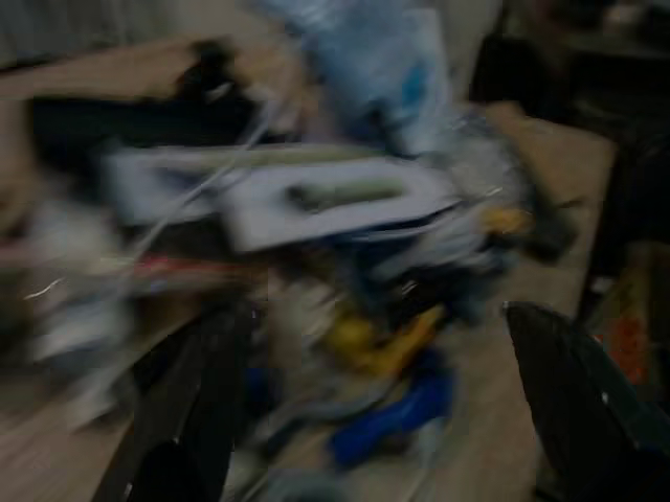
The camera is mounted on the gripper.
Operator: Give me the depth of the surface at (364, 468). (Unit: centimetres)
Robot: 19.9 centimetres
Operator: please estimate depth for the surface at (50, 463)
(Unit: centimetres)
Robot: 19.1 centimetres
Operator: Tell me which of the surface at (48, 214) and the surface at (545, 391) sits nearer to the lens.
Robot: the surface at (545, 391)
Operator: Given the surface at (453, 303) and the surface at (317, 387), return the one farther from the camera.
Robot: the surface at (453, 303)
